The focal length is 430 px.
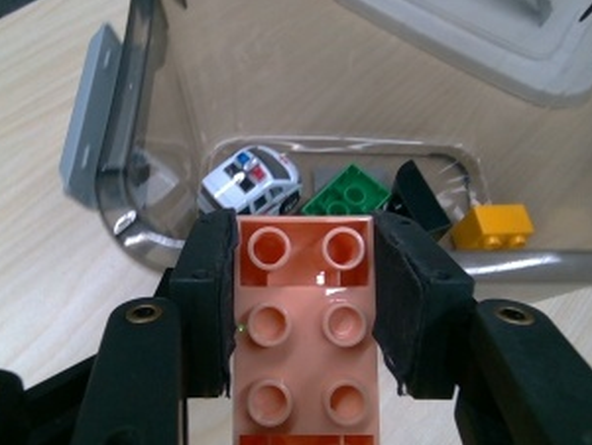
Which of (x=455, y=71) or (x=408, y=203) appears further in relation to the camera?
(x=455, y=71)

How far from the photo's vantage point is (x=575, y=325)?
0.27 m

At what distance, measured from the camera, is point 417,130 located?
1.062ft

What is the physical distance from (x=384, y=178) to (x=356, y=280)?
0.21m

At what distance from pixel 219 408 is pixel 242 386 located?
15.0 cm

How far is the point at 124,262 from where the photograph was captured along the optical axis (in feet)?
0.84

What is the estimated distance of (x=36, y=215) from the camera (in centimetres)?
26.3

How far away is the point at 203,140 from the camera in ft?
0.97

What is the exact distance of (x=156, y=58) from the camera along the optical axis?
18.4 cm

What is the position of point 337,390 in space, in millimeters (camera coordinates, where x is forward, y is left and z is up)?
(97, -9, -38)

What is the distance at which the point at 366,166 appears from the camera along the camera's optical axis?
0.997 ft

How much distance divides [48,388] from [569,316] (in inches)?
11.64

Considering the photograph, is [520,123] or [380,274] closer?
[380,274]

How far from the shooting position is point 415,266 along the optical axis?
8.2cm

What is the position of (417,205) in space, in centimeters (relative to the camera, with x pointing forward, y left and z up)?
(25.4, -7.0, 1.0)

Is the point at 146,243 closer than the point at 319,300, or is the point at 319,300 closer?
the point at 319,300

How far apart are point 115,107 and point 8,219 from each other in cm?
16.3

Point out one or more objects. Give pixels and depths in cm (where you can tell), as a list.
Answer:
- salmon-pink studded brick (301,333): 9.9 cm
- white toy police car (250,180): 24.2 cm
- green brick (351,191): 26.4 cm
- clear plastic bin (134,117)
- yellow brick (490,225): 25.6 cm
